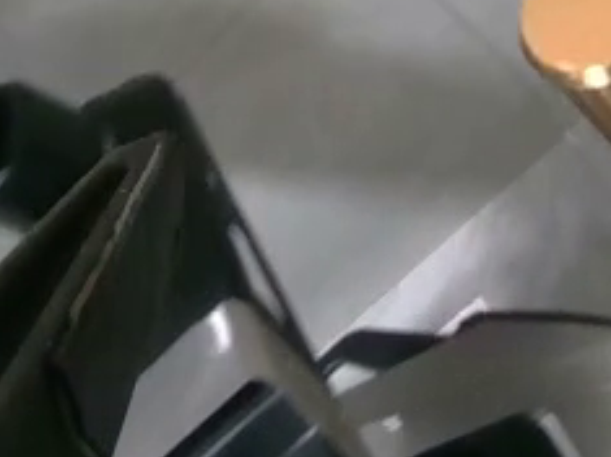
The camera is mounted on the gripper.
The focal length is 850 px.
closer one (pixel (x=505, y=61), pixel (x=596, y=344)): Pixel (x=596, y=344).
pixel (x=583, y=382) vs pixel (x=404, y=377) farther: Pixel (x=404, y=377).
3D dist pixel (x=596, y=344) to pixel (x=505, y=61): 30.5 cm.
